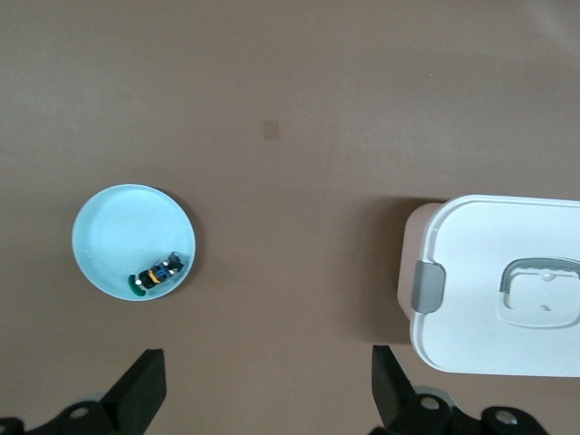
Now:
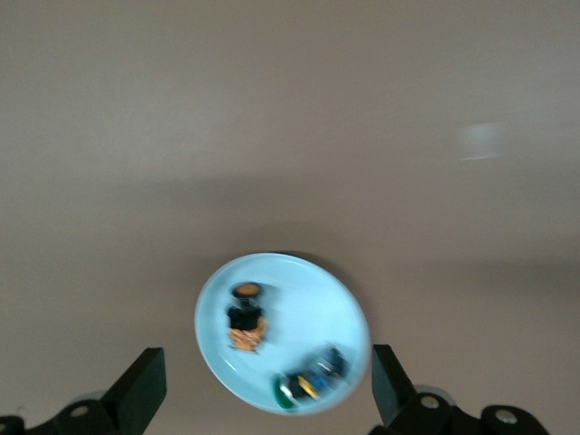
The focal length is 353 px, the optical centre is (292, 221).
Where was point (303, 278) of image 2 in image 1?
[156, 206]
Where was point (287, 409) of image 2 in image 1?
[139, 297]
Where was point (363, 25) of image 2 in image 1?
[202, 50]
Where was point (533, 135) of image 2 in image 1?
[293, 128]
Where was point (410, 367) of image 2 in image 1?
[224, 268]
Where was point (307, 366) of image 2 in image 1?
[155, 264]
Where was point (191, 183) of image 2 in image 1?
[78, 135]
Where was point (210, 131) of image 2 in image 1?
[96, 100]
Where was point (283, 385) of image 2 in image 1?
[137, 279]
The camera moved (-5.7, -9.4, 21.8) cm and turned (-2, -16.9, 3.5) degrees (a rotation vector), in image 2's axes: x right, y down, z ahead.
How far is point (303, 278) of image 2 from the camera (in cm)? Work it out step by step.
Match in image 1: (156, 206)
Lens distortion: small
Corrected for the turn = (156, 206) rotated by (2, 16.9, -3.5) degrees = (265, 200)
Disparity in y = 200 - 278 = -78 px
Pixels from centre = 200 - 221 = -21 px
Depth = (focal length * move down - pixels from centre * move ahead) / disparity = (353 * (-9.4) - (-21) * 21.8) / (-78) = (-3318.2 - (-457.8)) / (-78) = -2860.4 / (-78) = 36.7 cm
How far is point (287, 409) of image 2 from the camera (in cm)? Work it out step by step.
Match in image 1: (139, 297)
Lens distortion: small
Corrected for the turn = (139, 297) rotated by (2, 16.9, -3.5) degrees = (256, 284)
Disparity in y = 284 - 409 = -125 px
Pixels from centre = 284 - 221 = 63 px
Depth = (focal length * move down - pixels from centre * move ahead) / disparity = (353 * (-9.4) - 63 * 21.8) / (-125) = (-3318.2 - 1373.4) / (-125) = -4691.6 / (-125) = 37.5 cm
